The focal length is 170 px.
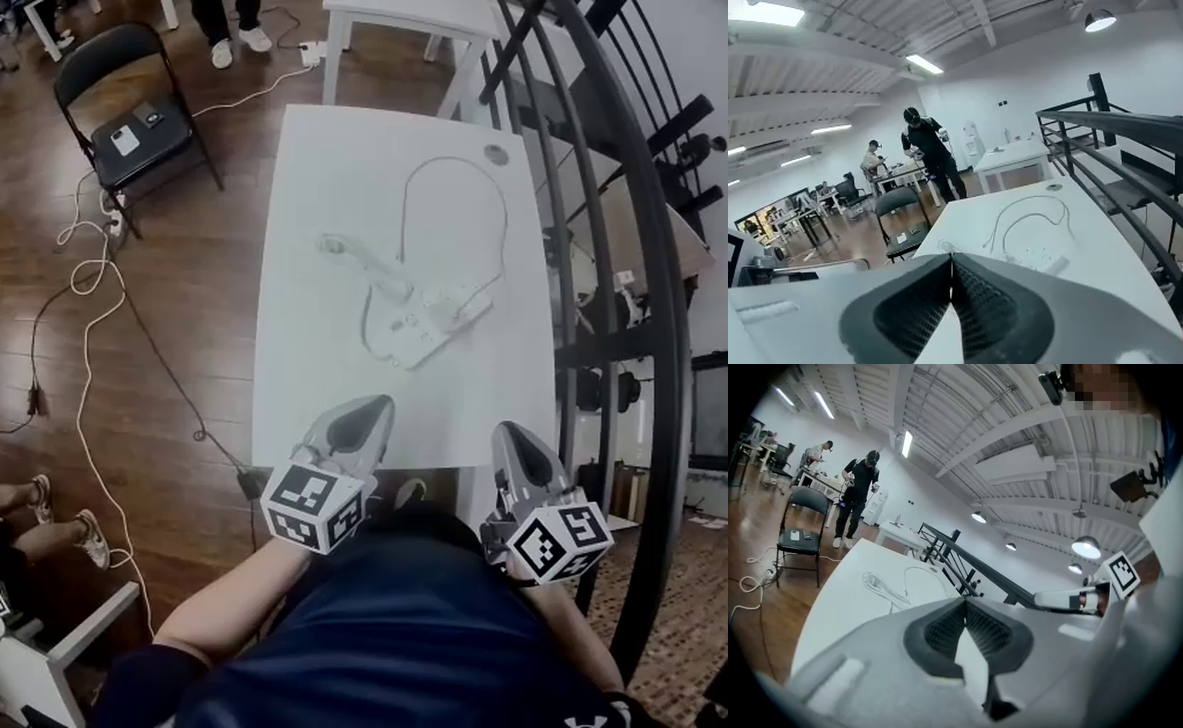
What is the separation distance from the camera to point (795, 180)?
4.442 metres

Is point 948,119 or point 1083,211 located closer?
point 1083,211

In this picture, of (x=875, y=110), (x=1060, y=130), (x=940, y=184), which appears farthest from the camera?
(x=875, y=110)

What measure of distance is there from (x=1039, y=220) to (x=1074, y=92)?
12.374 ft

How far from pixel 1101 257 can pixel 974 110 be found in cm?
398.0

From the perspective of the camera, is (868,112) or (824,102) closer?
(824,102)

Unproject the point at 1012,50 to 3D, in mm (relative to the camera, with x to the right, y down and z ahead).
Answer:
(1214, -2769, 3025)

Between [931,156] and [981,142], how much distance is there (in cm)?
226.4

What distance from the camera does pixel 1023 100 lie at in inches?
132.56

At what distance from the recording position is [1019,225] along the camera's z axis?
53.0 centimetres

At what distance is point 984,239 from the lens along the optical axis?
0.531 m

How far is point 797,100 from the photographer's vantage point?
236.0cm

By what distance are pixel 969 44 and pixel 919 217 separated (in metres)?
3.785

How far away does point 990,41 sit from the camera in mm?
2832

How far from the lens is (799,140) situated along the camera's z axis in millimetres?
4266

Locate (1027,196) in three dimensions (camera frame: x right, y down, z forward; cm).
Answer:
(29.0, 6.1, 67.8)

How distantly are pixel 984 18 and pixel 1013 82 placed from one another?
1.563 metres

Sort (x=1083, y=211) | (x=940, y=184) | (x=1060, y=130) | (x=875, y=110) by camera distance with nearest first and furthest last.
(x=1083, y=211) < (x=1060, y=130) < (x=940, y=184) < (x=875, y=110)

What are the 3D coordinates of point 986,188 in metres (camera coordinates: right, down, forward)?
(0.252, 0.052, 1.393)

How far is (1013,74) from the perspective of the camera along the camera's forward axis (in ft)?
10.604

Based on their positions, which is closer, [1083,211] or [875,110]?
[1083,211]

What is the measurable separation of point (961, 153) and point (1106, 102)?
3115 mm

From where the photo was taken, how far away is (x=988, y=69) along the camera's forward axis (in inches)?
132.73
